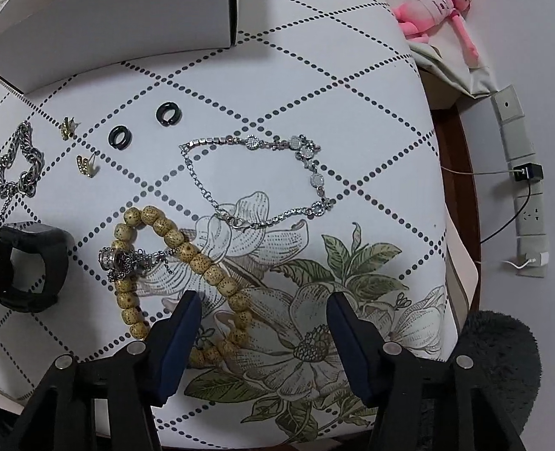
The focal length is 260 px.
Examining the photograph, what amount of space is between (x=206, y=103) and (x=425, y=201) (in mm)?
137

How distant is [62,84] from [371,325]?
9.06 inches

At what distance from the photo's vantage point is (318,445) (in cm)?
13.6

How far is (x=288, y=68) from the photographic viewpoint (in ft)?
0.442

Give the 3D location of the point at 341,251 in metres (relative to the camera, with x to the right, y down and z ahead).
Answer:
(0.033, 0.013, 0.130)

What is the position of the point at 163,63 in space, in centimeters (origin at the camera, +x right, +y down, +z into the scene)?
(-6.8, -9.9, 12.6)

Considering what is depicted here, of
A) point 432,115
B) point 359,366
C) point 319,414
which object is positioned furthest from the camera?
point 432,115

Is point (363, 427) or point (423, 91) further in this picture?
point (423, 91)

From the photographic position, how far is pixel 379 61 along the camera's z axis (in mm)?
143

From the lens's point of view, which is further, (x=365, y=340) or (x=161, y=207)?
(x=161, y=207)

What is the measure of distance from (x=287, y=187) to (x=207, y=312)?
0.073 metres

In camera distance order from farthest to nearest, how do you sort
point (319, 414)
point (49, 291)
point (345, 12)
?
1. point (345, 12)
2. point (319, 414)
3. point (49, 291)

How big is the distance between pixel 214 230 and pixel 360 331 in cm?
7.9

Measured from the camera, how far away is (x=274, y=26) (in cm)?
13.7

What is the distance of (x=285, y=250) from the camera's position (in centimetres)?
12.7

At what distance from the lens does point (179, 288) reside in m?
0.119

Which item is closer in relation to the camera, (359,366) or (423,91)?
(359,366)

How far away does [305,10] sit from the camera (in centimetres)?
14.1

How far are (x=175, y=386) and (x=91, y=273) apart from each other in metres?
0.084

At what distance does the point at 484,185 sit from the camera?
52.2 cm

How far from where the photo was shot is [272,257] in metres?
0.126

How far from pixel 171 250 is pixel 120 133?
7.2cm

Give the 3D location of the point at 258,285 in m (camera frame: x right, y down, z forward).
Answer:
(-0.009, 0.029, 0.124)
